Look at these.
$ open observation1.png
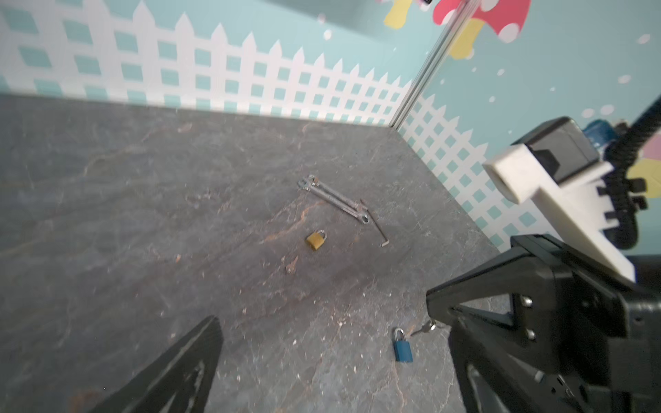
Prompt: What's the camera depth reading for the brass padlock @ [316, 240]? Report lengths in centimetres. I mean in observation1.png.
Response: 40.4 cm

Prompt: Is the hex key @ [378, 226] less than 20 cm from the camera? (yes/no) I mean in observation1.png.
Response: no

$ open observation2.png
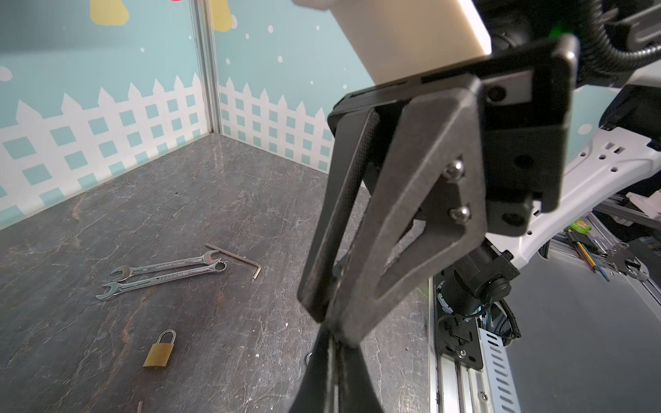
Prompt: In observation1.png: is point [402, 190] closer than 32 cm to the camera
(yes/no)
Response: no

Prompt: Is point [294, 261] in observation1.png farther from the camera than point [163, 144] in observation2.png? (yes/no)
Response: no

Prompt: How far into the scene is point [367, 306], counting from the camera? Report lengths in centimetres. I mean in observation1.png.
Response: 37.5 cm

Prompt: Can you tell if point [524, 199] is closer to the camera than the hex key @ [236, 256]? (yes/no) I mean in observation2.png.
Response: yes

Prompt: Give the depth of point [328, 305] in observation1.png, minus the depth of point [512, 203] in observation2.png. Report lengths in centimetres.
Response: 25.8 cm

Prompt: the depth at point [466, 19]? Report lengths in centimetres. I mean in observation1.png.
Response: 68.0 cm

